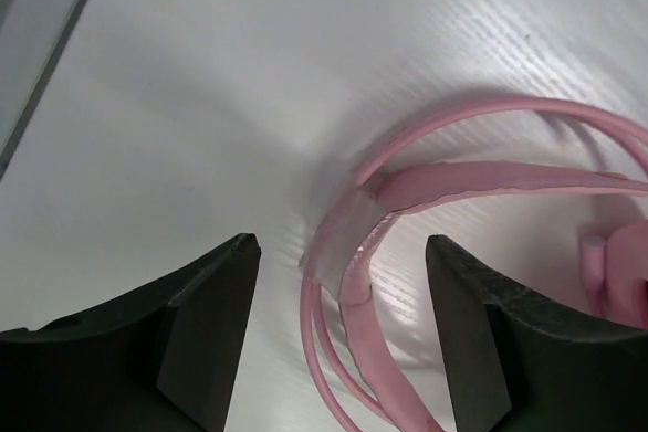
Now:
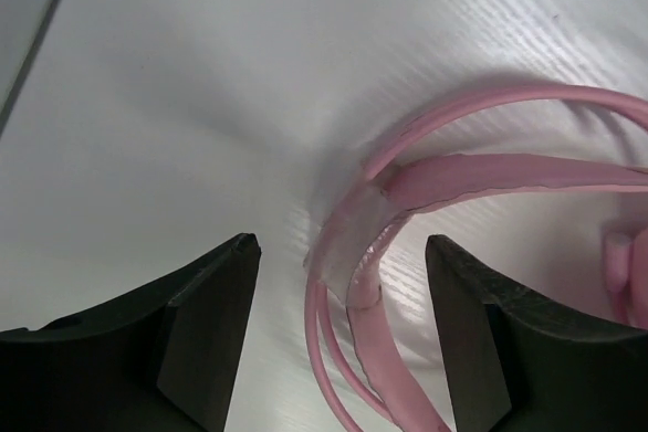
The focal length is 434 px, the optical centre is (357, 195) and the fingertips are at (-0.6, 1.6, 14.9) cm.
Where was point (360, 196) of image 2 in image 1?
[350, 200]
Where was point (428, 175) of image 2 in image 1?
[413, 180]
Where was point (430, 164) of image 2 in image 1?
[416, 171]
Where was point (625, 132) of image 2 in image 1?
[594, 140]
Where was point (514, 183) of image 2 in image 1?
[491, 186]
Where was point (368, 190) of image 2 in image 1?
[358, 195]
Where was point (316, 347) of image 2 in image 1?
[312, 346]
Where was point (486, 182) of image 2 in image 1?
[466, 186]
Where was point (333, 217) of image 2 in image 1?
[326, 220]
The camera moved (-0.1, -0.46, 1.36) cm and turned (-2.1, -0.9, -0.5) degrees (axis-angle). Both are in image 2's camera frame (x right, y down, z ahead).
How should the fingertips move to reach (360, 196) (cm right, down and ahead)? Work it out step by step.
In image 1: (350, 200)
Lens distortion: small, but the parallax is too slight for a reliable depth
Depth by eye ≈ 16.9 cm
Right of the camera = (x − centre x) × depth / focal length = (360 − 357) × 16.9 / 434 = 0.1 cm
Down from the camera = (y − centre y) × depth / focal length = (196 − 195) × 16.9 / 434 = 0.0 cm
Offset = (right, down, depth) − fingertips = (0.1, 0.0, 16.9) − (-0.6, 1.6, 14.9) = (0.7, -1.6, 2.0) cm
Between the fingers? no
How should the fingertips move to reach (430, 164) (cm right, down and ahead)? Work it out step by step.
In image 1: (416, 171)
Lens distortion: small
Corrected for the turn = (416, 171) rotated by (2.1, 0.9, 0.5) degrees = (423, 155)
Shift in y = 155 − 164 = -9 px, too small to triangulate
Depth by eye ≈ 18.2 cm
Right of the camera = (x − centre x) × depth / focal length = (430 − 357) × 18.2 / 434 = 3.1 cm
Down from the camera = (y − centre y) × depth / focal length = (164 − 195) × 18.2 / 434 = -1.3 cm
Offset = (right, down, depth) − fingertips = (3.1, -1.3, 18.2) − (-0.6, 1.6, 14.9) = (3.7, -2.9, 3.3) cm
Between the fingers? no
